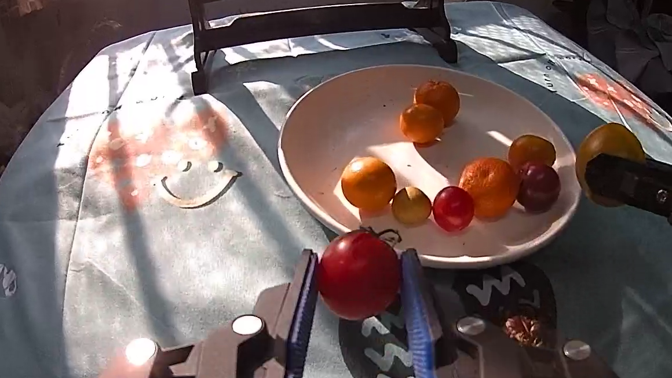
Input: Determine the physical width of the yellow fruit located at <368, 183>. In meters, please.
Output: 0.038 m
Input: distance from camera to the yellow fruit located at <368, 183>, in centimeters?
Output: 24.1 cm
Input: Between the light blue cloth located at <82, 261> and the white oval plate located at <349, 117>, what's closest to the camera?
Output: the light blue cloth
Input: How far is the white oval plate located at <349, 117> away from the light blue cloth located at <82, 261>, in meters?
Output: 0.275 m
